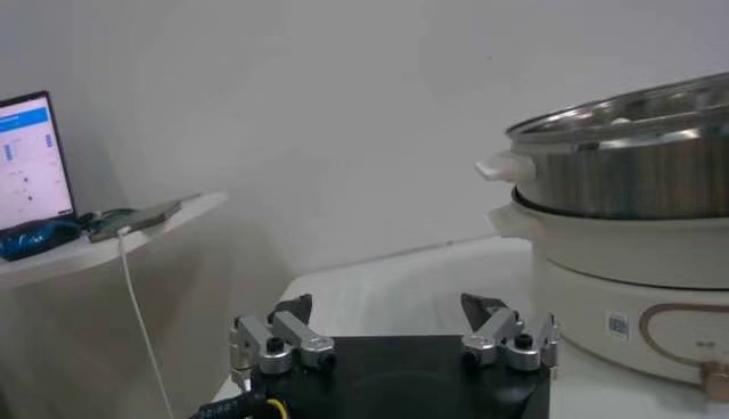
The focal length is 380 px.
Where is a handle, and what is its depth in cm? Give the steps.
Location: (509, 167)
Opposite edges: (475, 166), (534, 166)
Size in pixels = 534 - 475 = 59 px
Physical size ≈ 5.8 cm
Depth = focal length * physical size / size in pixels = 380 * 5.8 / 59 = 37.4 cm
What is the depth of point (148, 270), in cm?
81.7
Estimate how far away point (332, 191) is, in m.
0.739
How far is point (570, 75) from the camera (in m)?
0.650
